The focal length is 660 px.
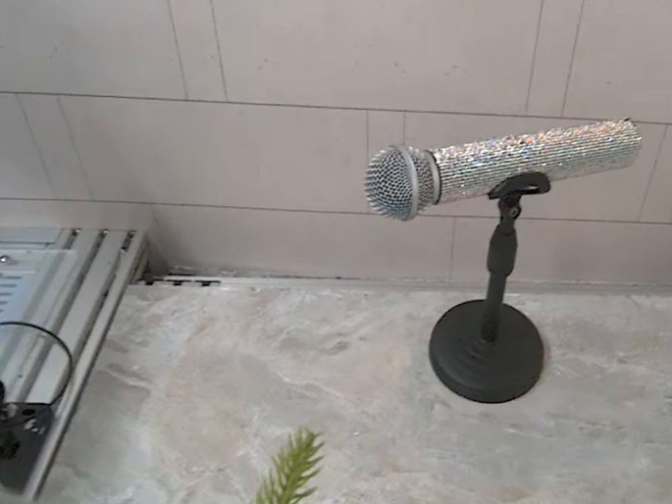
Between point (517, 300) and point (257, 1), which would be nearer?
point (257, 1)

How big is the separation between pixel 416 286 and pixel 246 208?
0.690 ft

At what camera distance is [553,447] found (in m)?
0.58

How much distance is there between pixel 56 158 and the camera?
0.78 m

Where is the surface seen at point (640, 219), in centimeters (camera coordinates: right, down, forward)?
(35.2, -3.4, 70.8)

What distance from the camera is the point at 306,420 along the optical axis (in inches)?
24.76

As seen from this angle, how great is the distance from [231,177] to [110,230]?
0.17 meters

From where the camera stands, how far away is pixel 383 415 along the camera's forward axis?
2.052 ft

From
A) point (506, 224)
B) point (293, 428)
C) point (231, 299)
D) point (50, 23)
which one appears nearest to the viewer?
point (506, 224)

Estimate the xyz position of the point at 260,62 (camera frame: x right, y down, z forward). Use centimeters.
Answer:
(-6.7, -17.2, 66.6)

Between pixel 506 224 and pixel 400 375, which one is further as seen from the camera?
pixel 400 375

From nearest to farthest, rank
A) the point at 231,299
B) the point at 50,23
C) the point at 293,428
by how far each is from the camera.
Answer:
the point at 293,428 → the point at 50,23 → the point at 231,299

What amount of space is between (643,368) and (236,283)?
47.3 cm

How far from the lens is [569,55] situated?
604 mm

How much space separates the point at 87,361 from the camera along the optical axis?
2.277ft

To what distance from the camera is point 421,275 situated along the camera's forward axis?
31.88 inches

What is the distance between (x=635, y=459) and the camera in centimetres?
56.5

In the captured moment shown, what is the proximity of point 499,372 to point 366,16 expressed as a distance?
1.114 ft

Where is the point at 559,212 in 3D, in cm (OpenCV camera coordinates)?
(25.8, -4.1, 71.9)

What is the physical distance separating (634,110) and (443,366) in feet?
1.02

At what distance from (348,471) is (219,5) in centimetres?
41.0

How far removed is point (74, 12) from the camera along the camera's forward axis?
66.2cm

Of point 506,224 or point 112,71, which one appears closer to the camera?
point 506,224
